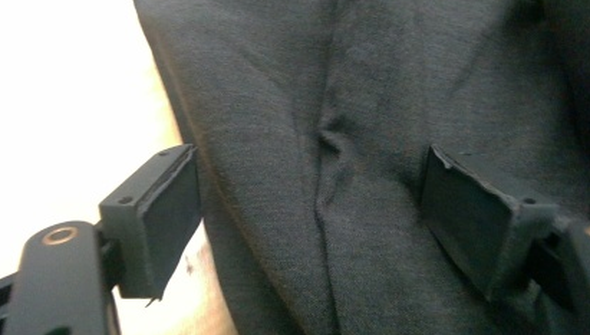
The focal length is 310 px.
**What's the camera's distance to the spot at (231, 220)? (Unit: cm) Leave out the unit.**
10.4

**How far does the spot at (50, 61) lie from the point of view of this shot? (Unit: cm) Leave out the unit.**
14.9

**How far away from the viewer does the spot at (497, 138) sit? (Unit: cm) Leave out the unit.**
11.9

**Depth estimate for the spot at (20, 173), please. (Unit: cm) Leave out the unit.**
12.7

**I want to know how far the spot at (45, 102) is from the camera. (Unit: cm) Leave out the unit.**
14.0

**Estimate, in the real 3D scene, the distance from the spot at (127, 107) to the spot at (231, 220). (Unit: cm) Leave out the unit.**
8.1

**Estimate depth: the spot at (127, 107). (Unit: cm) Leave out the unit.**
14.1

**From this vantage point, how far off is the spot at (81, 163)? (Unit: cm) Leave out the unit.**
13.0

